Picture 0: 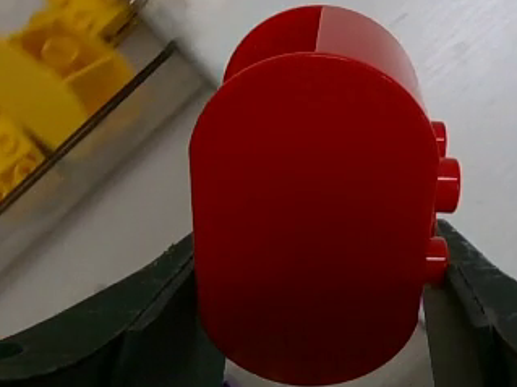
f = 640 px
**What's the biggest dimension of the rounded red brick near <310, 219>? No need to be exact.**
Approx. 7 centimetres

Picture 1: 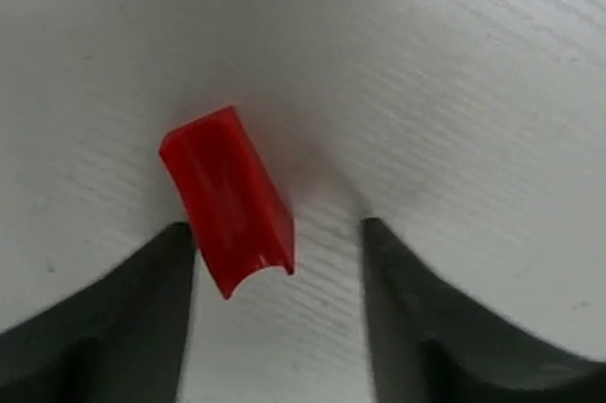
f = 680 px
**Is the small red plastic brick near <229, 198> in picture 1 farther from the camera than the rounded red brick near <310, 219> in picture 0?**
Yes

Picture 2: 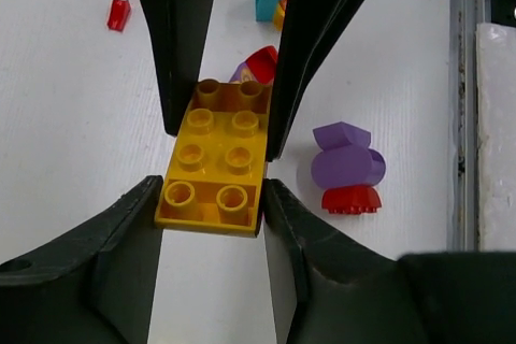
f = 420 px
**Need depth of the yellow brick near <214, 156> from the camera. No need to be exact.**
Approx. 14 centimetres

